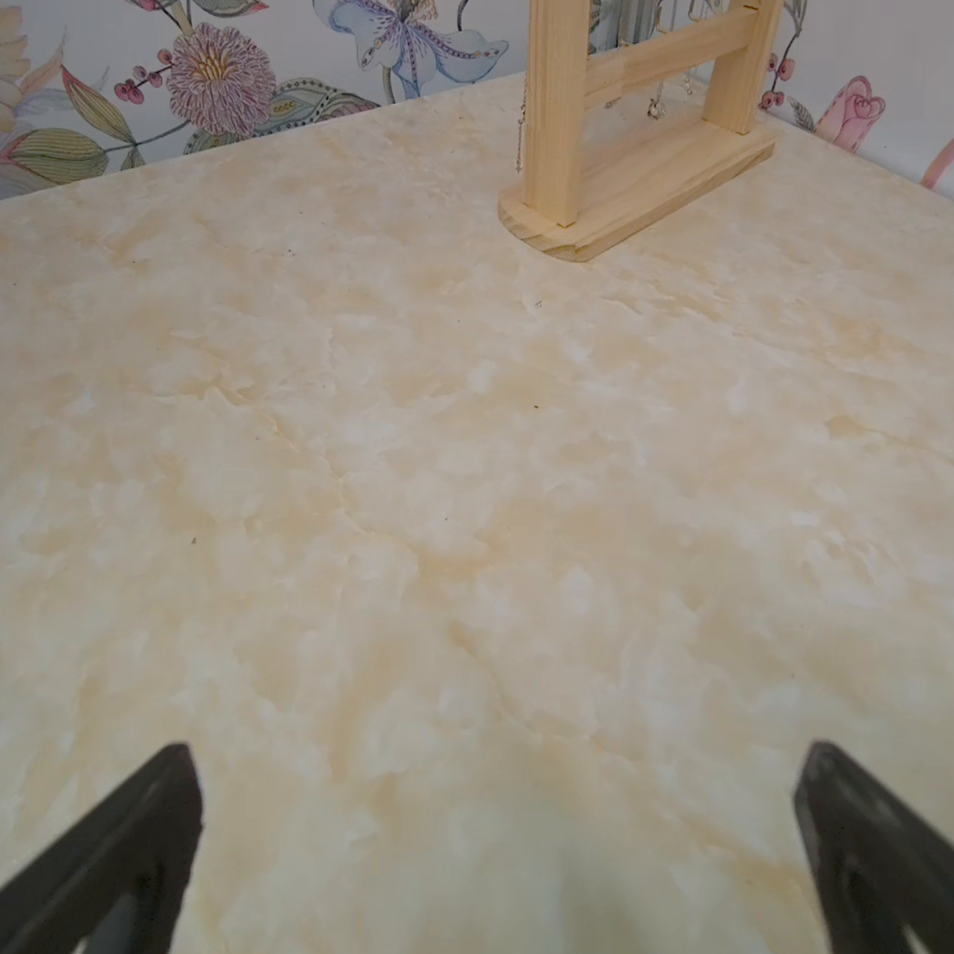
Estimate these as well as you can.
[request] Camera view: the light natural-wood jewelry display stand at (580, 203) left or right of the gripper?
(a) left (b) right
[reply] (b)
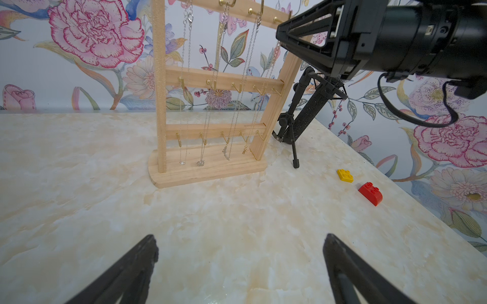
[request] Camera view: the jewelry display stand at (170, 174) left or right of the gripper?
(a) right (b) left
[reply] (b)
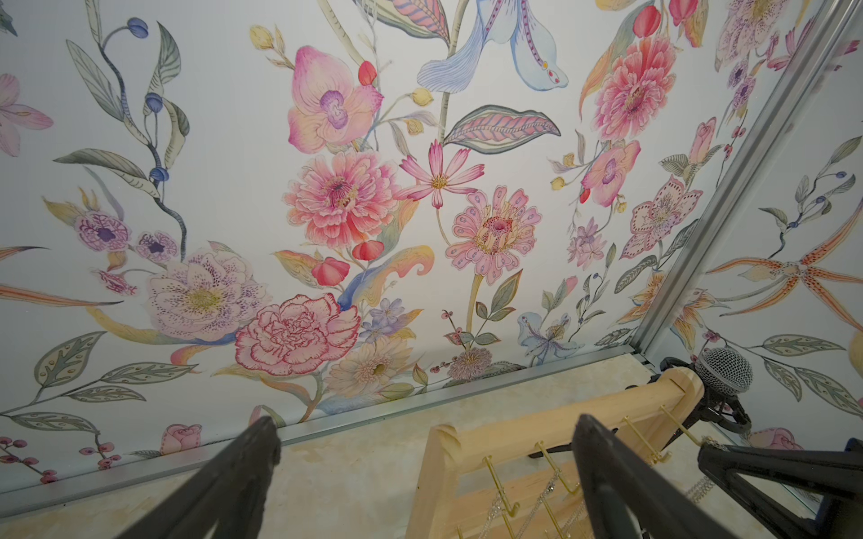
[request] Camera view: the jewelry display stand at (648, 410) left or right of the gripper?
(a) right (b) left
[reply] (a)
